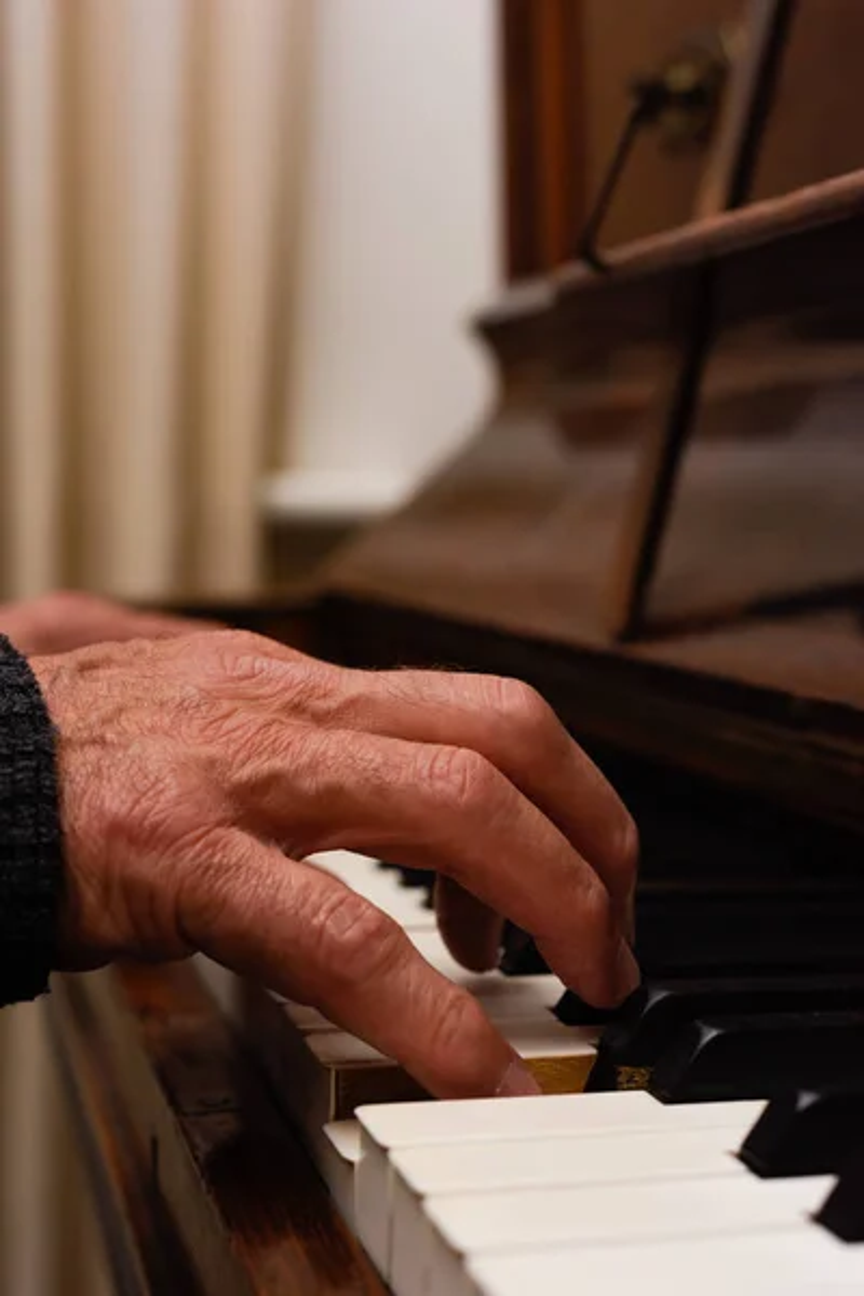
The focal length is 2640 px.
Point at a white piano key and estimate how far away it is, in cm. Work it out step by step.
Location: (497, 1130)
Edge pixels: (359, 1169), (761, 1104)
Apparent size = sqrt((761 - 359)^2 + (1169 - 1104)^2) = 407 px
Real size ≈ 5.2 cm
Depth = focal length * real size / apparent size = 2640 * 5.2 / 407 = 33.7 cm
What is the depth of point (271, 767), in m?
0.374
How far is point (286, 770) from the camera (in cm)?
37.4
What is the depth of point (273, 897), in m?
0.359
